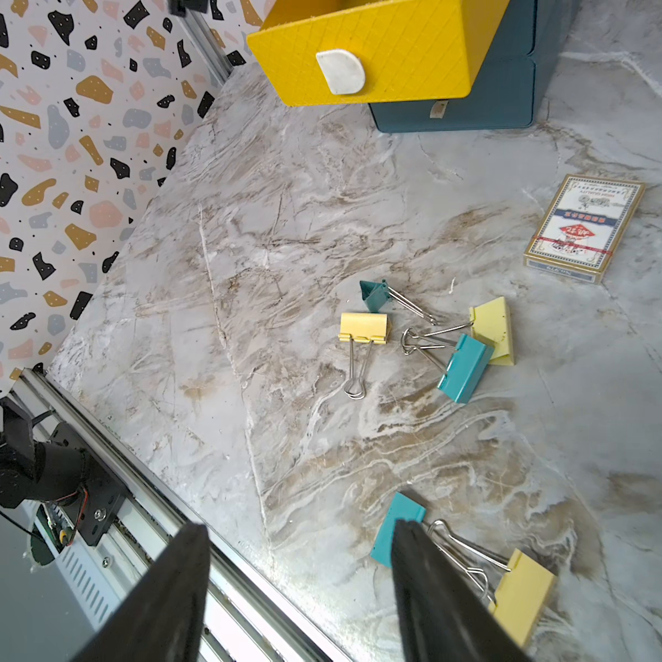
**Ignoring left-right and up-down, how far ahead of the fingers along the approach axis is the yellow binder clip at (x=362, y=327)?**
It's 10.9 inches.

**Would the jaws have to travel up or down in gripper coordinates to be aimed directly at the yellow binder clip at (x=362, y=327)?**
It's down.

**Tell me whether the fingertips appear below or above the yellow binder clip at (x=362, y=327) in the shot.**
The fingertips appear below the yellow binder clip at (x=362, y=327) in the shot.

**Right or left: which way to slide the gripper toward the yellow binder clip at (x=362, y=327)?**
Pretty sure it's right.

